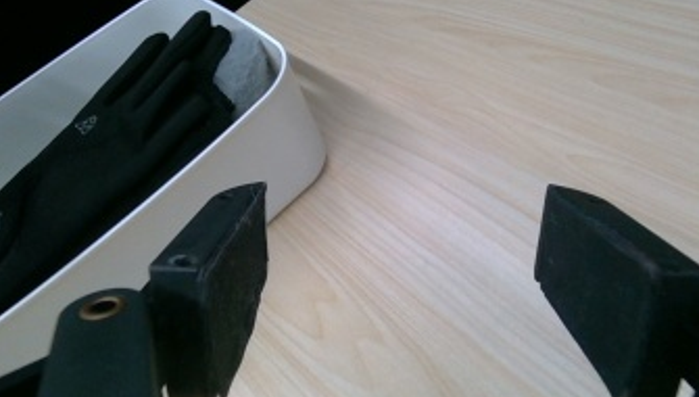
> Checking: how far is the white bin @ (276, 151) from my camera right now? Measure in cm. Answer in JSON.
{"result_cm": 27.8}
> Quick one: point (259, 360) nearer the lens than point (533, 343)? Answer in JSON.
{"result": false}
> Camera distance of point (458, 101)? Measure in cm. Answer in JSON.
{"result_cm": 33.6}
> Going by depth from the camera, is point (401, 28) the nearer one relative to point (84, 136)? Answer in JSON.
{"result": false}
